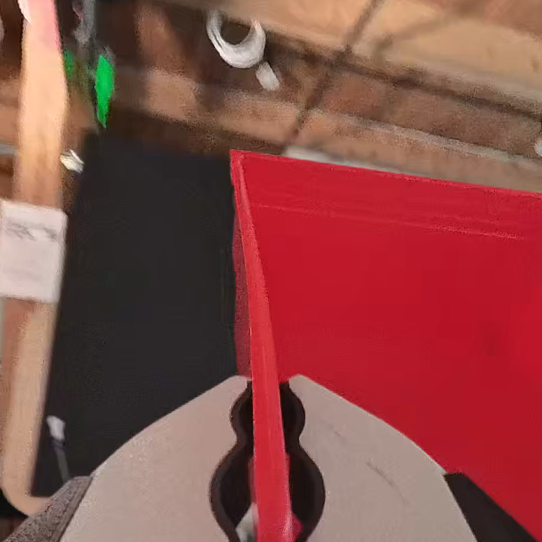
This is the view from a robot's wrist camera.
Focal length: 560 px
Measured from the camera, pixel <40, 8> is 117 inches away.
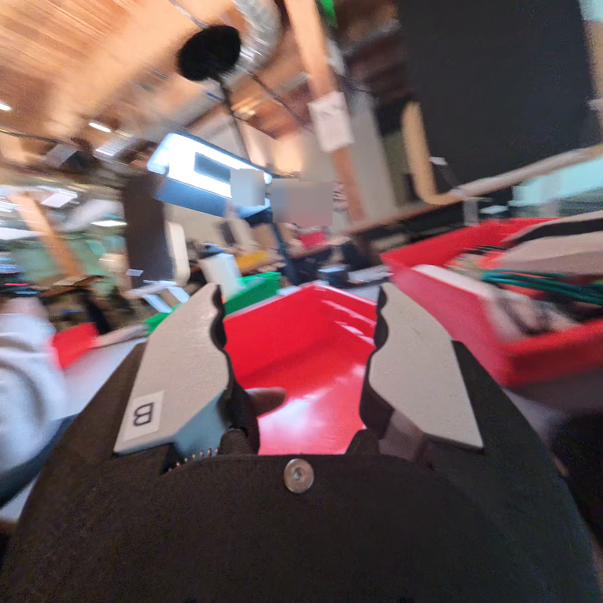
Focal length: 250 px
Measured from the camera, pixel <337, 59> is 134 inches away.
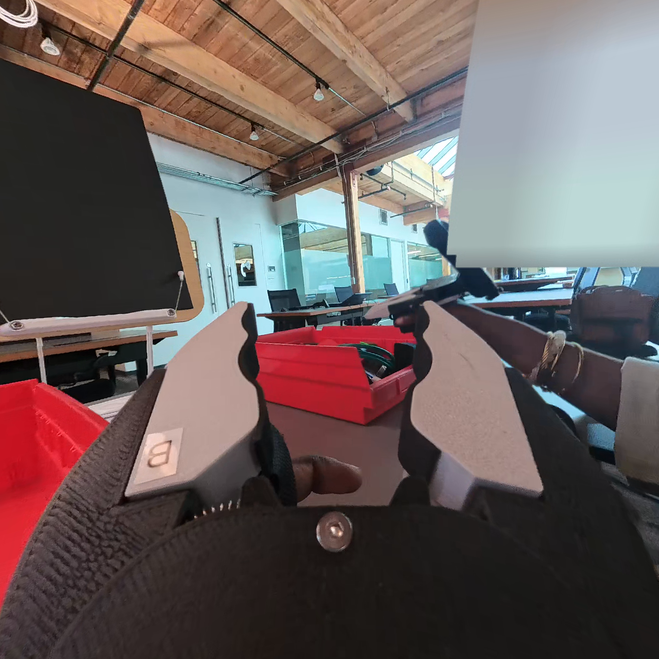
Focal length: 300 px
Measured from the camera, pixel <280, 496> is 5 inches away.
